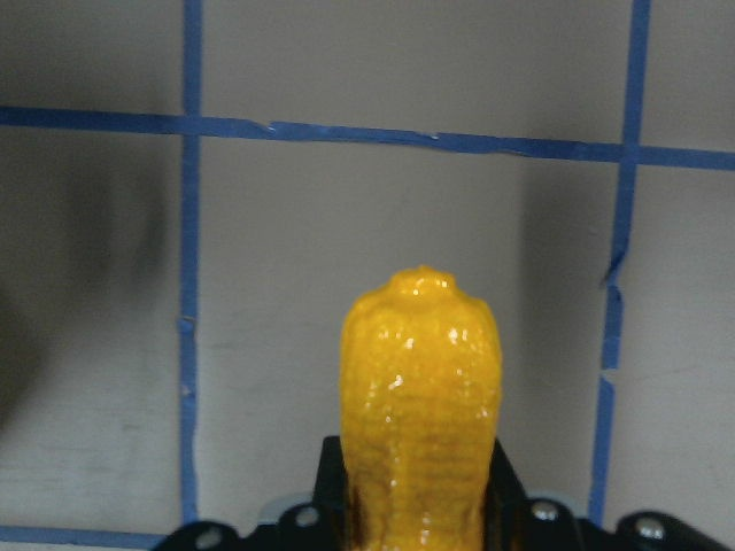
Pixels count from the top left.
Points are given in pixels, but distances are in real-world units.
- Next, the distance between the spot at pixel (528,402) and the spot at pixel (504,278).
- Just about 7.2cm.
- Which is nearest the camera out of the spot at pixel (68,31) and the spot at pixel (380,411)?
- Pretty sure it's the spot at pixel (380,411).
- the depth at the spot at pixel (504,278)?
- It's roughly 29.0cm from the lens.
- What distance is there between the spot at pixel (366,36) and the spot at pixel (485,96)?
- Roughly 7.0cm.
